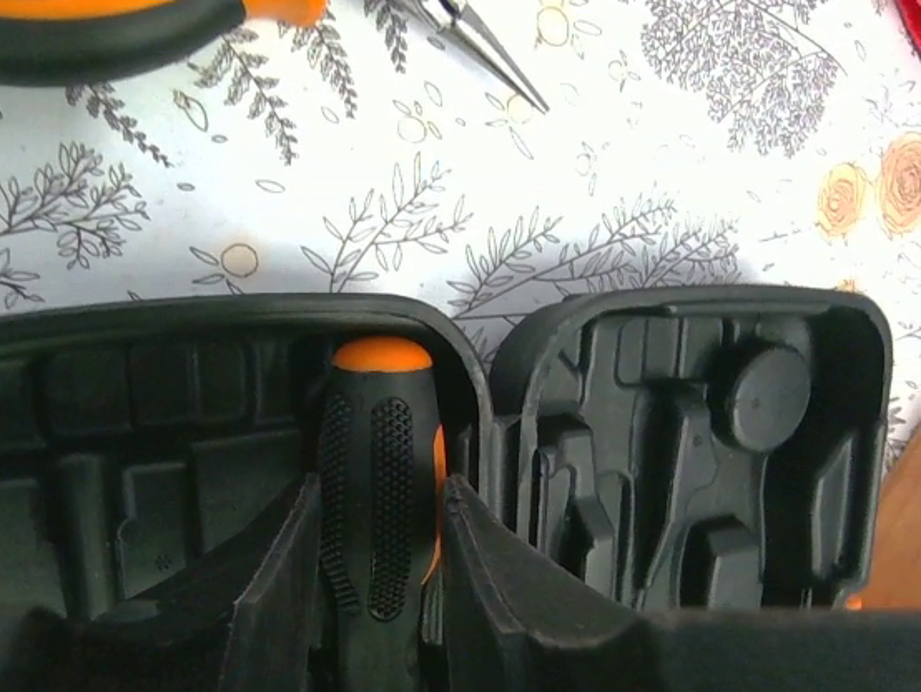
### Would you need to subtract from the black-and-orange handle seen at (x=25, y=42)'s x-coordinate to reach the centre's x?
No.

### Measuring in pixels up from the bottom edge of the photo, is the black-and-orange handle seen at (x=25, y=42) at a greater height than the screwdriver seen at (x=383, y=461)?
Yes.

### If the black-and-orange handle seen at (x=25, y=42) is the target, is a rightward correction in the camera view the wrong move?
Yes.

